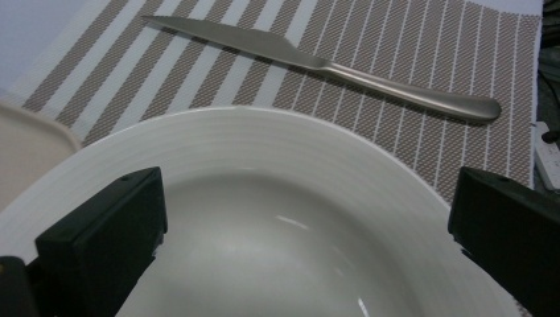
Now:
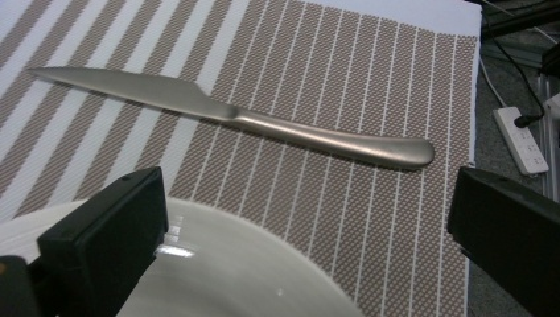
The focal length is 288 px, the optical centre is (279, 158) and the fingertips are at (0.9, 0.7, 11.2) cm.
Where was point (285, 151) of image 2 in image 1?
[364, 100]
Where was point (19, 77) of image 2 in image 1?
[132, 23]
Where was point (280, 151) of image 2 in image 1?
[360, 99]
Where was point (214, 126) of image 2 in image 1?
[301, 74]
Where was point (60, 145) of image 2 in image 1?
[167, 80]
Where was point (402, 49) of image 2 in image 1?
[468, 23]
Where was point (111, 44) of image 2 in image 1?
[209, 1]
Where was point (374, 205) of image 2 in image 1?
[444, 151]
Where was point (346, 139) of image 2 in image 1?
[419, 93]
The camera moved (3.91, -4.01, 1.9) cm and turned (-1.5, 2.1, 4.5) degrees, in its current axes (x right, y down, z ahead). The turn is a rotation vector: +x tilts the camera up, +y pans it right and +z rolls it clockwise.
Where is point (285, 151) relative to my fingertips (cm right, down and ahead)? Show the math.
Same point in image 1: (364, 100)
Lens distortion: small
Corrected for the turn = (364, 100) rotated by (1.5, -2.1, -4.5) degrees = (348, 87)
Shift in y = 87 - 151 = -64 px
Pixels from centre = 87 - 158 = -71 px
Depth = (focal length · move down - pixels from centre · move ahead) / shift = (288 · (-4.01) - (-71) · 1.9) / (-64) = (-1154.88 - (-134.9)) / (-64) = -1019.98 / (-64) = 15.9 cm
Right of the camera = (x - centre x) · depth / focal length = (285 - 279) · 15.9 / 288 = 0.3 cm
Down from the camera = (y - centre y) · depth / focal length = (151 - 158) · 15.9 / 288 = -0.4 cm
From the fingertips = (right, down, depth) - fingertips = (0.3, -0.4, 15.9) - (0.9, 0.7, 11.2) = (-0.6, -1.1, 4.7) cm
Between the fingers? no
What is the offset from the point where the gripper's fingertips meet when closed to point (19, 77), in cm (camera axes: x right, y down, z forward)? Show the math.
Same point in image 1: (132, 23)
Lens distortion: small
Corrected for the turn = (132, 23) rotated by (1.5, -2.1, -4.5) degrees = (106, 24)
Shift in x = 106 - 19 = 87 px
Pixels from centre = 106 - 279 = -173 px
Depth = (focal length · move right - pixels from centre · move ahead) / shift = (288 · 3.91 - (-173) · 1.9) / 87 = (1126.08 - (-328.7)) / 87 = 1454.78 / 87 = 16.7 cm
Right of the camera ≈ -15.2 cm
Down from the camera ≈ -4.8 cm
From the fingertips = (right, down, depth) - fingertips = (-15.2, -4.8, 16.7) - (0.9, 0.7, 11.2) = (-16.1, -5.5, 5.5) cm
Between the fingers? no
